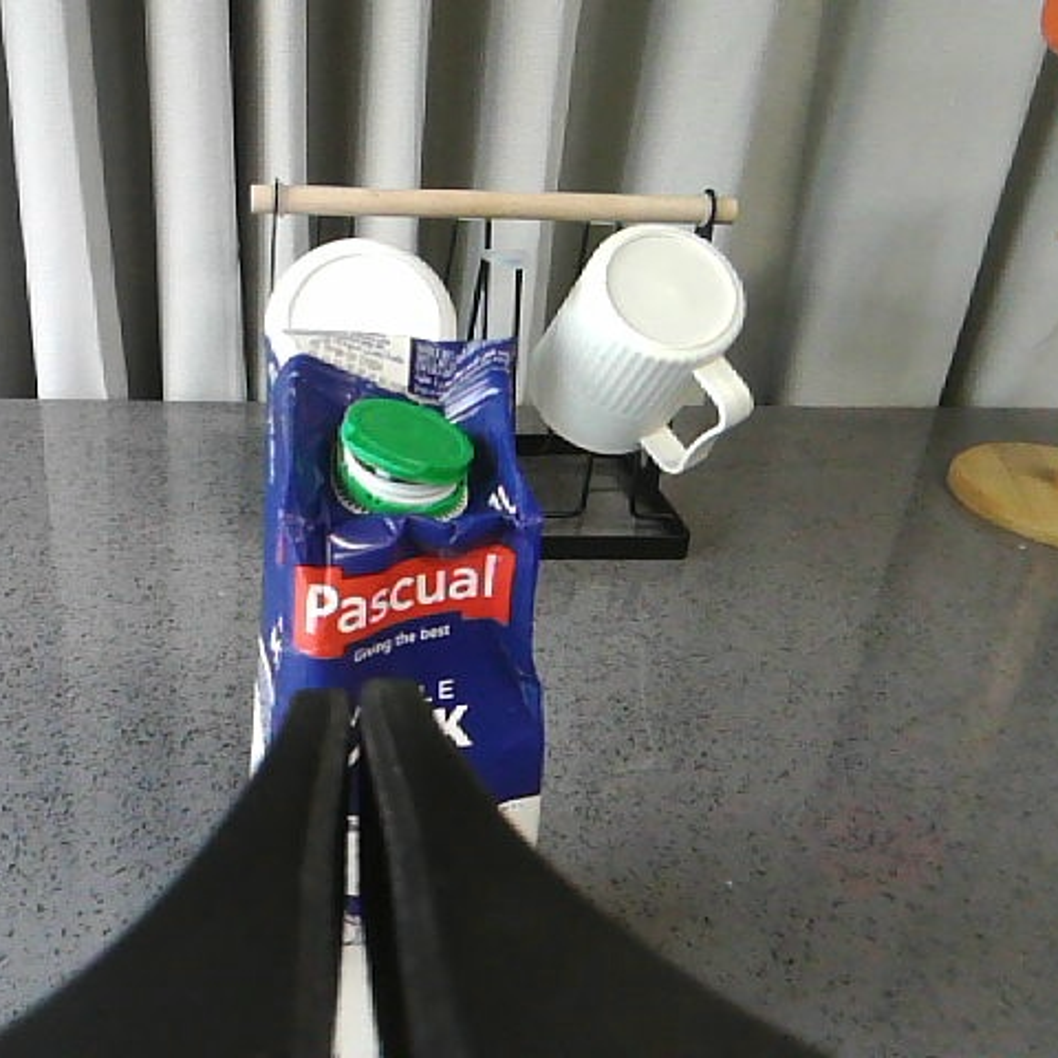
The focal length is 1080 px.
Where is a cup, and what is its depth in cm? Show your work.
Pixel: (651, 314)
Edges: (598, 451), (720, 254)
Size in the image = sqrt((720 - 598)^2 + (451 - 254)^2) = 232 px
True size ≈ 11.4 cm
Distance from the camera = focal length * true size / size in the image = 1080 * 11.4 / 232 = 53.1 cm
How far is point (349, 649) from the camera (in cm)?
22.8
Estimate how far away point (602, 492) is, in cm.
62.9
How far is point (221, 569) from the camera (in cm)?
54.2
